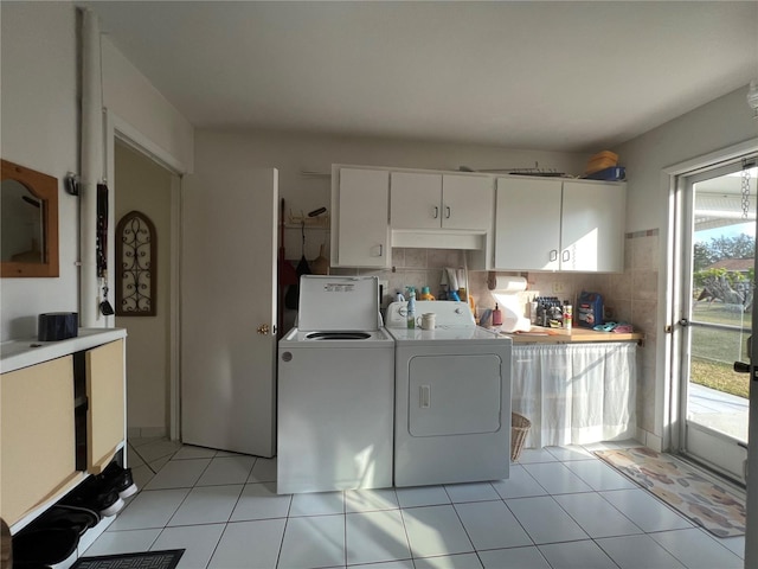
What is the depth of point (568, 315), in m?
2.59
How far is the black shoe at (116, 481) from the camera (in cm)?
152.6
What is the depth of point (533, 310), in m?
2.85
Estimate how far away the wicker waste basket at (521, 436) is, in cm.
218.9
